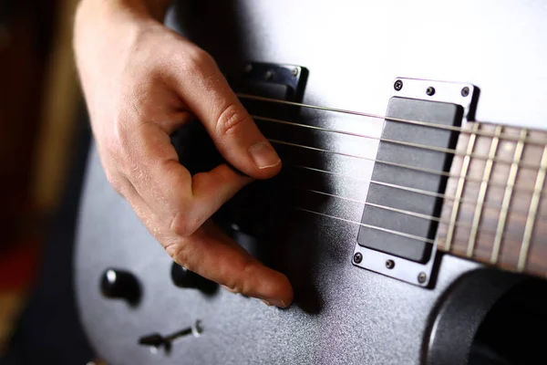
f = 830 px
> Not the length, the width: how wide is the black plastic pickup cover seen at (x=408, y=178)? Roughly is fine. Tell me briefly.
0.03 m
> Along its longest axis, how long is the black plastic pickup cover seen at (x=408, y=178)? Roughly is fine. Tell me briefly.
Looks like 0.07 m.
